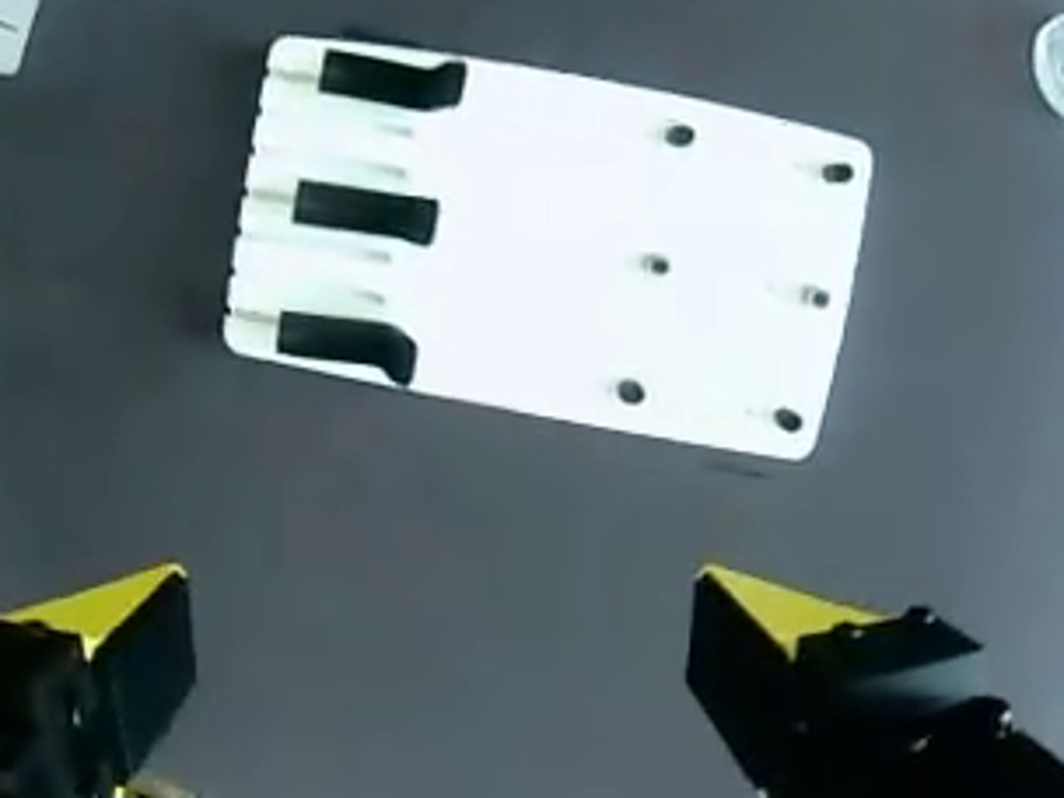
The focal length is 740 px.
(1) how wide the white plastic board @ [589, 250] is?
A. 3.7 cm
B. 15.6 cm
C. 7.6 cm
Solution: B.
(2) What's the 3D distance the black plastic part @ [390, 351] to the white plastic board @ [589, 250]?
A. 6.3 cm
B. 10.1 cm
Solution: B.
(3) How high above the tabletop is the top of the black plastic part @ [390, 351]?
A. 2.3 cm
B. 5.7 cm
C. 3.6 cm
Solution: C.
